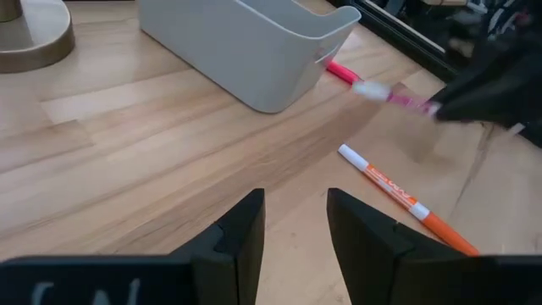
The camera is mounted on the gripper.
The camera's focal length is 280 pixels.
The arm brings its fingertips to the orange marker by translating the gripper 4.0 in right, 2.3 in down and 4.1 in forward.
